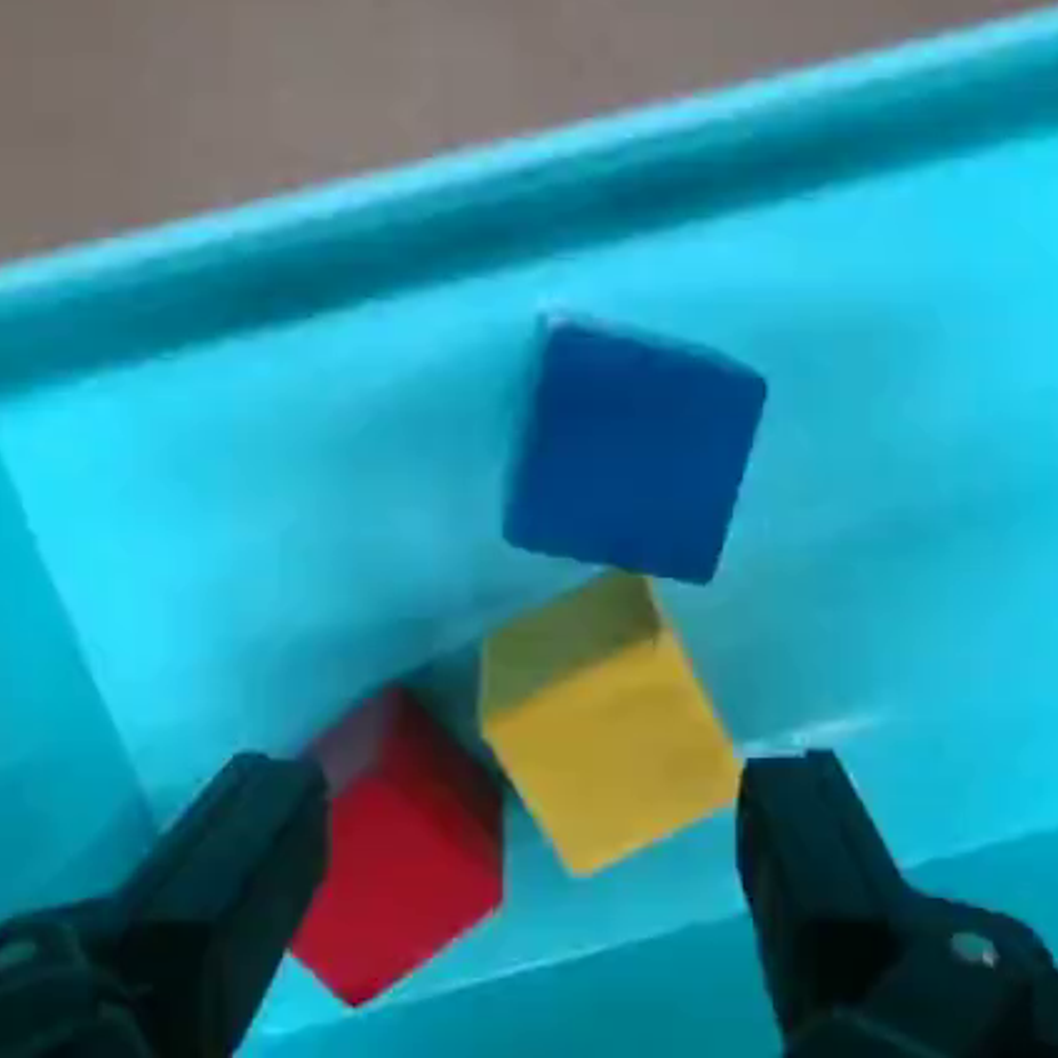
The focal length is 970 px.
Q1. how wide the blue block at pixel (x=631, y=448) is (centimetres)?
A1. 4.9 centimetres

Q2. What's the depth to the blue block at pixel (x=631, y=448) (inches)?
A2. 8.2 inches

